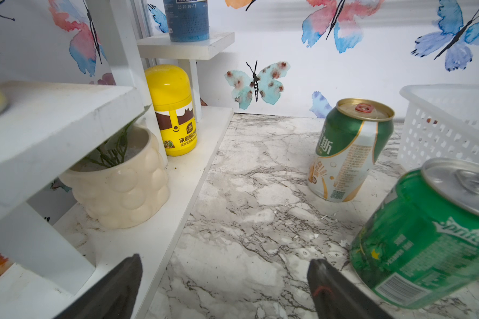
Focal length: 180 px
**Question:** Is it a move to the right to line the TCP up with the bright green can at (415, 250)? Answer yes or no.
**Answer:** yes

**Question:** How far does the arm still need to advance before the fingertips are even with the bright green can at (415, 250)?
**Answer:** approximately 23mm

